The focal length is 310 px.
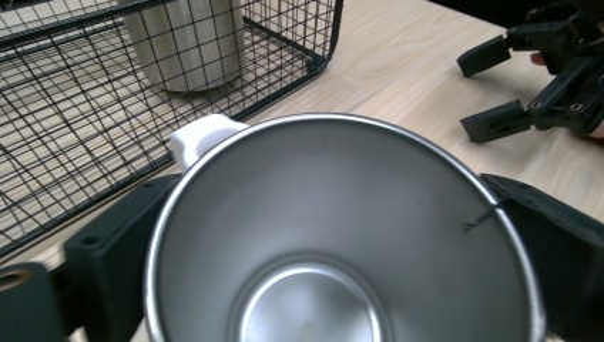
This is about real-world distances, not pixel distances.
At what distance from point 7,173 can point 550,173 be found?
37.5 cm

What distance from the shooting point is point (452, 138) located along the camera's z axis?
0.245 m

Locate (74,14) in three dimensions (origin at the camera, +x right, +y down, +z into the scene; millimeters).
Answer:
(-255, -175, 344)

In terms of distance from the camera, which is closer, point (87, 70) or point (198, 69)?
point (198, 69)

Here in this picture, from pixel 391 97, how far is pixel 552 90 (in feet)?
0.373

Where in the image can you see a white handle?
(202, 134)

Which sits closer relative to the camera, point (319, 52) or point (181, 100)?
point (181, 100)

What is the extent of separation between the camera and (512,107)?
211mm

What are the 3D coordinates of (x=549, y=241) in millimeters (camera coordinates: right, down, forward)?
(53, 15, 66)

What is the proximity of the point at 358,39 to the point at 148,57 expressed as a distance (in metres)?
0.218

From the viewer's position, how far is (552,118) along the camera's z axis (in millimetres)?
196

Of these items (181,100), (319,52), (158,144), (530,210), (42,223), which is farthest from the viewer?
(319,52)

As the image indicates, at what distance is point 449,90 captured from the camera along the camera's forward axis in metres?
0.287

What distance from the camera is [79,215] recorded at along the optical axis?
182 mm

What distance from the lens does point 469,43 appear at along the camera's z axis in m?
0.349

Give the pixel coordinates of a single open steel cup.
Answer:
(342, 235)

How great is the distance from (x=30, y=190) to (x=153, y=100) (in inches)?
4.16

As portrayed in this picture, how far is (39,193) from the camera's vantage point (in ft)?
0.618

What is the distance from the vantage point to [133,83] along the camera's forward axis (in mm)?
267
